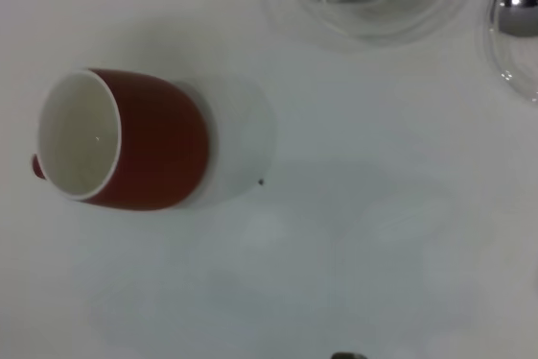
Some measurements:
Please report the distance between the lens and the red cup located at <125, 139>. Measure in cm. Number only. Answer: 34.4
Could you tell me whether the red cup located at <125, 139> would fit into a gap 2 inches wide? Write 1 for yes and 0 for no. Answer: 0
